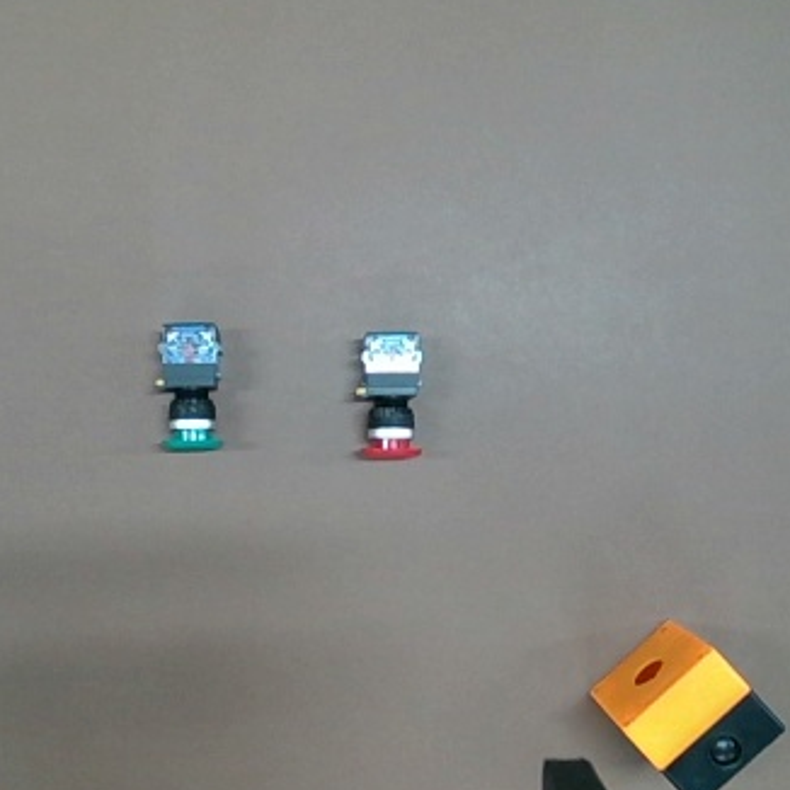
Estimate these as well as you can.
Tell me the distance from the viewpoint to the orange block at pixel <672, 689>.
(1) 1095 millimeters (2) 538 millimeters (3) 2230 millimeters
(2) 538 millimeters
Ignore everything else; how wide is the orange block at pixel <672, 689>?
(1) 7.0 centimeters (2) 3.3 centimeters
(1) 7.0 centimeters
